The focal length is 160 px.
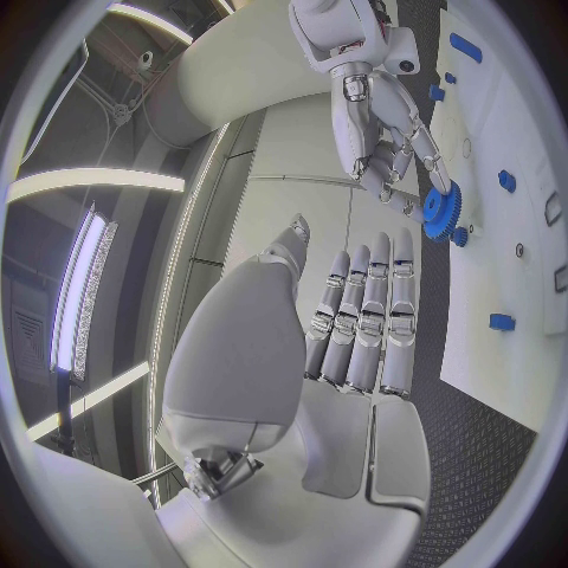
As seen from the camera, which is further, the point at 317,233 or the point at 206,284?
the point at 206,284

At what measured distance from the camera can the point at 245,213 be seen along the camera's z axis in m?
1.25

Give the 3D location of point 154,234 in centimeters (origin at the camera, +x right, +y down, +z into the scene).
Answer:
(-151.4, -47.2, 143.1)

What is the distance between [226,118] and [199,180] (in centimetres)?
67.5

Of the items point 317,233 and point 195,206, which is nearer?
point 317,233

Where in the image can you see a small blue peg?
[459,236]

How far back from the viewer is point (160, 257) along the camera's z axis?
4.408ft

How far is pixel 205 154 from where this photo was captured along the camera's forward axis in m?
1.51

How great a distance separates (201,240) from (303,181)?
4.006 ft

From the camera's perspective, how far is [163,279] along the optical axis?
4.222 feet

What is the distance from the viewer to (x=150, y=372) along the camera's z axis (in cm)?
118.3

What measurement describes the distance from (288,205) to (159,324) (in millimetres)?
1498

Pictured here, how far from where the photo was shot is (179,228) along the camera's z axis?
4.539 ft

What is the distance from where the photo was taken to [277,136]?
49.14 inches

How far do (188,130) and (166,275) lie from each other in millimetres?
1495

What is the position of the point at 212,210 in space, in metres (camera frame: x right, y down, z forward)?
(-0.854, -0.702, 1.647)

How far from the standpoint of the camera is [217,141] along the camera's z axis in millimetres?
1628

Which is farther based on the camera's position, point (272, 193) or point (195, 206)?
point (195, 206)
